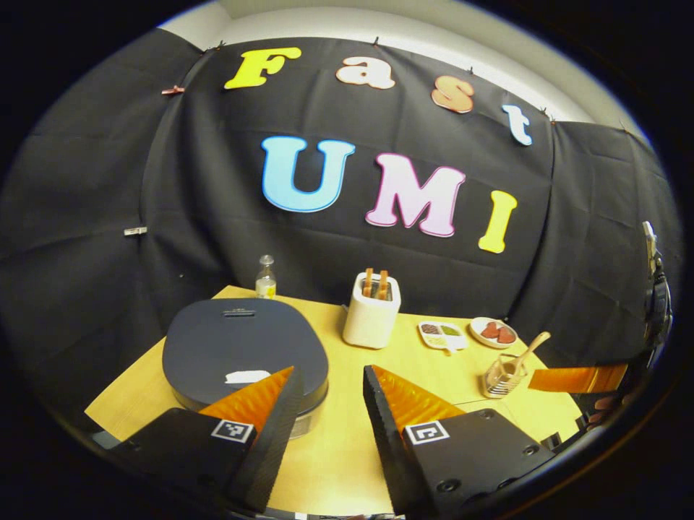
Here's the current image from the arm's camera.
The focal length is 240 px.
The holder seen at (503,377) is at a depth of 15.1 inches.
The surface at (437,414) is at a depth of 3.1 inches.
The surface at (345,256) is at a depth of 33.8 inches.
